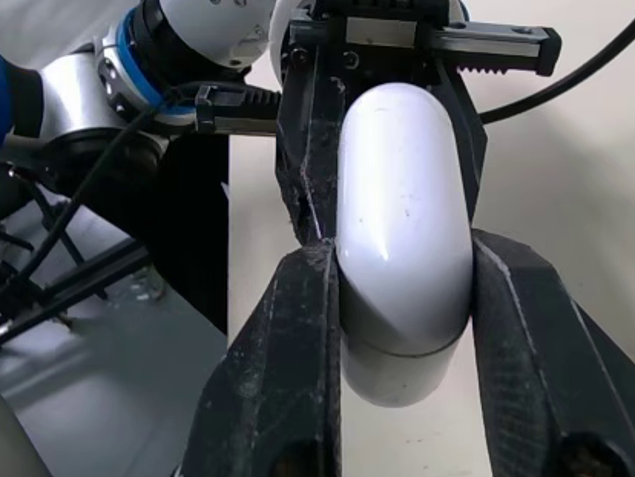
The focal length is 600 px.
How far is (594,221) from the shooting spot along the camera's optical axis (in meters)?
0.234

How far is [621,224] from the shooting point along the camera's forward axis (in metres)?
0.227

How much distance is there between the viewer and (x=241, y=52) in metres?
0.294

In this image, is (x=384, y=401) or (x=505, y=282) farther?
(x=384, y=401)

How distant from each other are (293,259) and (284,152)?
2.49 inches

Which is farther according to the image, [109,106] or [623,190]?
[109,106]

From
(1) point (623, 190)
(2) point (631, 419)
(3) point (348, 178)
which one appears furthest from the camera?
(1) point (623, 190)

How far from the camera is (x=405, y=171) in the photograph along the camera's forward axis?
0.093 metres

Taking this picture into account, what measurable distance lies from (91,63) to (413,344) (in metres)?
0.304

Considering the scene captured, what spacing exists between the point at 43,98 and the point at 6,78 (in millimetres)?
20

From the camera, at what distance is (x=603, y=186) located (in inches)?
9.56

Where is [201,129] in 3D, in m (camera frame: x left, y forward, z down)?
(0.036, 0.187, -0.034)

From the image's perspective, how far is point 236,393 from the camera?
2.57 inches

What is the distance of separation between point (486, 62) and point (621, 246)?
0.102m

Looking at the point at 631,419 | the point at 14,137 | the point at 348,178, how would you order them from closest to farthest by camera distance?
1. the point at 631,419
2. the point at 348,178
3. the point at 14,137

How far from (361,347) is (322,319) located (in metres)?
0.021

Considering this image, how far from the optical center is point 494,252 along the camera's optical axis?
8.2 centimetres

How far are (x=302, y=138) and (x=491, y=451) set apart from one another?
85 millimetres

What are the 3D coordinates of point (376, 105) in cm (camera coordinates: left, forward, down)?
(-1.1, 10.5, -2.4)

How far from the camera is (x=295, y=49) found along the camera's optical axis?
0.546 ft

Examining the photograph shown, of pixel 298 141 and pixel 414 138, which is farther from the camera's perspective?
pixel 298 141

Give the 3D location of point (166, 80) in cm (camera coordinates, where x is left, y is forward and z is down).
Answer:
(8.0, 31.3, -8.4)

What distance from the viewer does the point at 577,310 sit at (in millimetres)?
70
